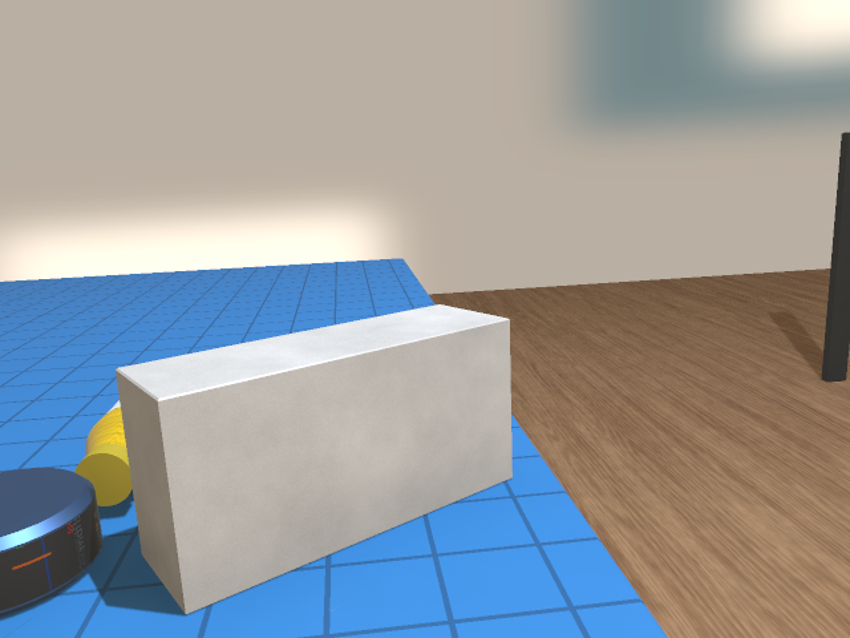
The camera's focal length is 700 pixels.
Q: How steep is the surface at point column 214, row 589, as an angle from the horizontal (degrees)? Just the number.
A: 90
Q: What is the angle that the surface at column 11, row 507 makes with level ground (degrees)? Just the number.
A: 0
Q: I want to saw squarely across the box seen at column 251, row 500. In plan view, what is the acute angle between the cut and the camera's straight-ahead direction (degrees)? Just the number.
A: 38
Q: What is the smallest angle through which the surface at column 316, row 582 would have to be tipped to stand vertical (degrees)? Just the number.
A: 90
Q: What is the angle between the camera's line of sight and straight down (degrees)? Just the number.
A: 78
